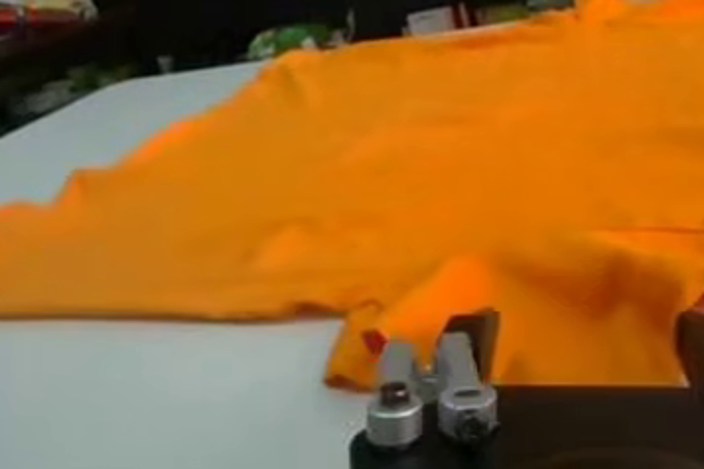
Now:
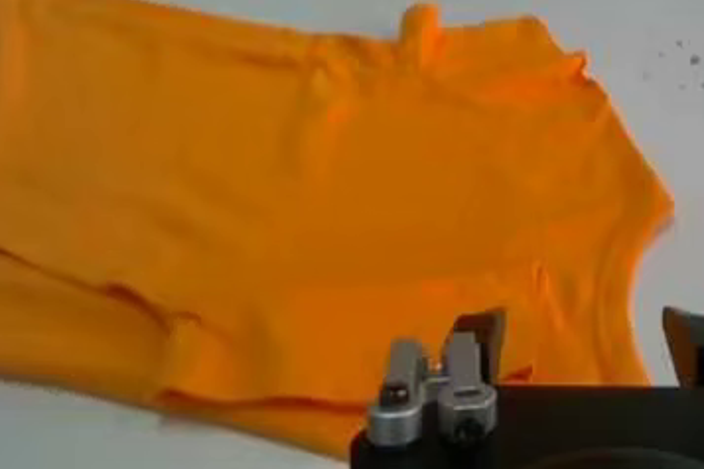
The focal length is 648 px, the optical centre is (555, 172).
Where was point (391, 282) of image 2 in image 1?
[624, 322]
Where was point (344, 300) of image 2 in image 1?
[570, 356]
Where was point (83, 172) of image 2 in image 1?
[228, 289]
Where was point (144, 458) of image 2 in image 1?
out of view
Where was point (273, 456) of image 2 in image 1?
out of view
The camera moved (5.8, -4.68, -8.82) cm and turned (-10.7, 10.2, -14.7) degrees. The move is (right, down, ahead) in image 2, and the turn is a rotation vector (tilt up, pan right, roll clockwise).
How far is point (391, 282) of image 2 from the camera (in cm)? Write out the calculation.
In image 1: (624, 322)
Lens distortion: small
Corrected for the turn = (624, 322) rotated by (10.7, -10.2, 14.7) degrees = (485, 197)
Shift in x = 485 - 391 = 94 px
Pixels from centre = 485 - 555 = -70 px
Depth = (focal length * move right - pixels from centre * move ahead) / shift = (648 * 5.8 - (-70) * (-8.82)) / 94 = (3758.4 - 617.4) / 94 = 3141 / 94 = 33.4 cm
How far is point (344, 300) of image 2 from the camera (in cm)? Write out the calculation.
In image 1: (570, 356)
Lens distortion: small
Corrected for the turn = (570, 356) rotated by (10.7, -10.2, 14.7) degrees = (425, 217)
Shift in y = 217 - 300 = -83 px
Pixels from centre = 217 - 172 = 45 px
Depth = (focal length * move down - pixels from centre * move ahead) / shift = (648 * (-4.68) - 45 * (-8.82)) / (-83) = (-3032.64 - (-396.9)) / (-83) = -2635.74 / (-83) = 31.8 cm
